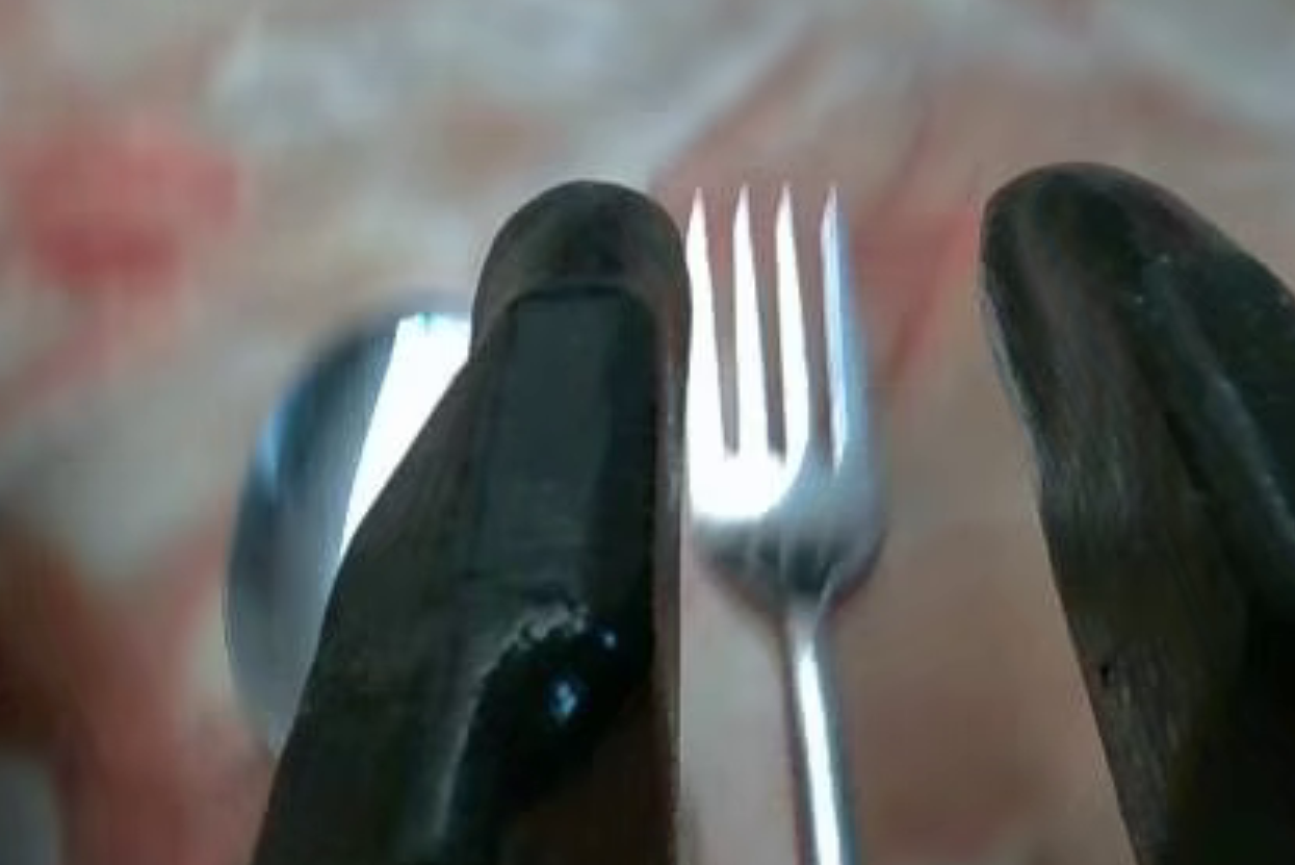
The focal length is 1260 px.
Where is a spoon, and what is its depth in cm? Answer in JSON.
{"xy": [344, 420], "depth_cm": 12.9}
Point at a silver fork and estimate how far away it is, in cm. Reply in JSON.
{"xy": [787, 513], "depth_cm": 13.9}
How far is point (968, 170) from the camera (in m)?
0.191
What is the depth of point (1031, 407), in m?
0.090
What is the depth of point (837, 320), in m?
0.163
